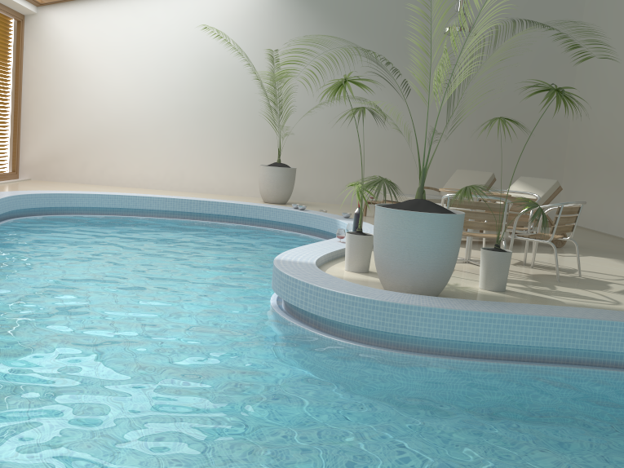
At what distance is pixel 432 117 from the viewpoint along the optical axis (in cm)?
1361

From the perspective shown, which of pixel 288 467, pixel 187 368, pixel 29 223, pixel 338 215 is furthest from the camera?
pixel 338 215

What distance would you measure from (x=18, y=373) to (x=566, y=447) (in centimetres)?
275

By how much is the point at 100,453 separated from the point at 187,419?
0.52 metres

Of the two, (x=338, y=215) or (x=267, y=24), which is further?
(x=267, y=24)

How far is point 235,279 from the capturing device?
22.3 ft

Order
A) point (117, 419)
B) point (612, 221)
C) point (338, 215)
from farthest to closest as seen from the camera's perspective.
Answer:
point (612, 221) → point (338, 215) → point (117, 419)

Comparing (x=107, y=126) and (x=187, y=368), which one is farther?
(x=107, y=126)

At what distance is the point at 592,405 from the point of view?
4.09 meters

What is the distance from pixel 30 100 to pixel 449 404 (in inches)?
456

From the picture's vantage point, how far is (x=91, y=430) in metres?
3.11

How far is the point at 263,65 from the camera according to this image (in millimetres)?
13338

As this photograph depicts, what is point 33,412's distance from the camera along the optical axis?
3240mm

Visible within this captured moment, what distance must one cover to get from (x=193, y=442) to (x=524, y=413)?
179 cm

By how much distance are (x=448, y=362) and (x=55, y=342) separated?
96.6 inches

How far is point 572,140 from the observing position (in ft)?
44.5

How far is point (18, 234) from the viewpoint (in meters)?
8.36

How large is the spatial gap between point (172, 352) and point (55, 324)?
3.09 ft

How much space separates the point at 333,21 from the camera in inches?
524

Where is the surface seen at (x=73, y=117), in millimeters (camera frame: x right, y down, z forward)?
(-4440, -2182, 13280)

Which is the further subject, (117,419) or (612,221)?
(612,221)

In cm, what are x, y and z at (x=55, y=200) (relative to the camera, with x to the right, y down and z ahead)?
(-372, -49, 1032)

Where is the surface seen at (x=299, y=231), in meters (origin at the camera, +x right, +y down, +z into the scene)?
(-0.19, -0.04, 10.83)
